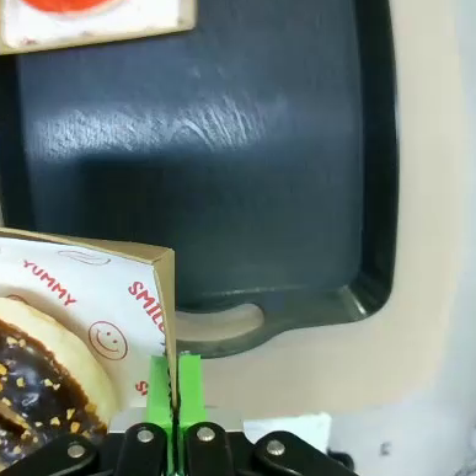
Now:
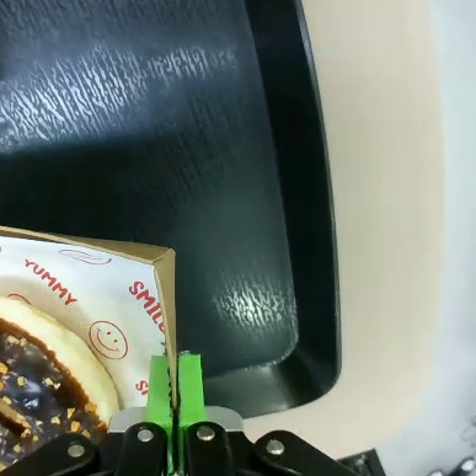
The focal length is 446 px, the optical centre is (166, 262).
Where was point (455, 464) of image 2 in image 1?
out of view
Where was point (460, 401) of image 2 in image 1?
[432, 467]
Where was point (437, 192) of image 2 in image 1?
[459, 173]
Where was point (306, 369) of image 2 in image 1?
[365, 293]
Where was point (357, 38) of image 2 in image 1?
[416, 59]
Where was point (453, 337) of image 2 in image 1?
[431, 401]
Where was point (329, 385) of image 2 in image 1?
[383, 303]
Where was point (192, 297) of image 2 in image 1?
[292, 217]
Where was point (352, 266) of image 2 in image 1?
[401, 216]
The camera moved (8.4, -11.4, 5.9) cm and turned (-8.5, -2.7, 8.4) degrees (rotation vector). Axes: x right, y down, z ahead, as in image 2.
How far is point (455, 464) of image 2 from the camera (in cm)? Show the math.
Match in image 1: out of view, so can't triangulate
Depth by eye ≈ 178.2 cm
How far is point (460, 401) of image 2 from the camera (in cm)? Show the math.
Match in image 1: (432, 467)
Lens distortion: too large to triangulate
Depth by eye ≈ 154.4 cm
